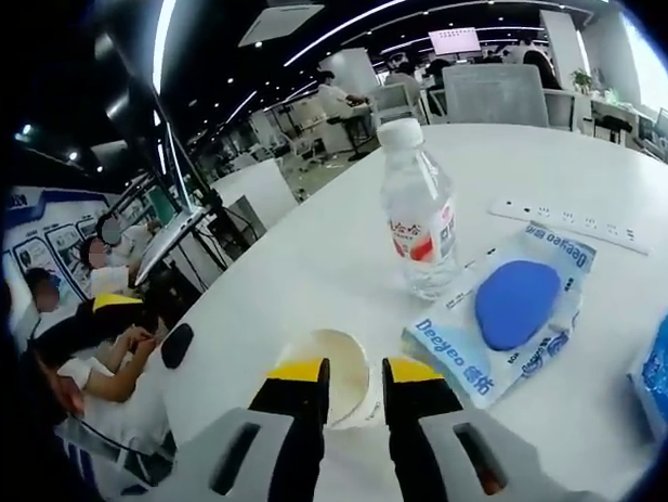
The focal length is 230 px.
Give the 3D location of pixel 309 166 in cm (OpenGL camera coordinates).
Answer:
(-50.2, 165.7, -425.2)

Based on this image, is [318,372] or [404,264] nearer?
[318,372]

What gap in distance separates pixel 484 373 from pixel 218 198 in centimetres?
79.9

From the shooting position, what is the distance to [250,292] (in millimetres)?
396

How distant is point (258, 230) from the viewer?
1.96 meters

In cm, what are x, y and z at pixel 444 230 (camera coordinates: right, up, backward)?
(9.1, 1.8, -17.3)

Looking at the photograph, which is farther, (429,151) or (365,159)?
(365,159)

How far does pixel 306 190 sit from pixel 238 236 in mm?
2546

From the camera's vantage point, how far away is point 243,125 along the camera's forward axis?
478.9 centimetres

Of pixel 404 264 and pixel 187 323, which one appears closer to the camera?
pixel 404 264

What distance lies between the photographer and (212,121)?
171.62 inches

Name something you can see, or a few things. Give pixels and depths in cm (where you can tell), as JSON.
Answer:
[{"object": "packet", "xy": [515, 307], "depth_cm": 16.0}, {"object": "cup", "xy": [334, 372]}, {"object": "blue pack", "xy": [662, 361]}, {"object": "white power strip", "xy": [570, 226]}, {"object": "bottle", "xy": [418, 220], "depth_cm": 17.2}]

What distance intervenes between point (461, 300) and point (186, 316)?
540mm

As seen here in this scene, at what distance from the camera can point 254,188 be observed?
73.39 inches

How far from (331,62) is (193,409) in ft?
19.72

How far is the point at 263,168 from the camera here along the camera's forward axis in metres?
1.89

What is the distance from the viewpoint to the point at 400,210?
17.6 centimetres

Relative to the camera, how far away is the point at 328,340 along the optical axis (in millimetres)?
143
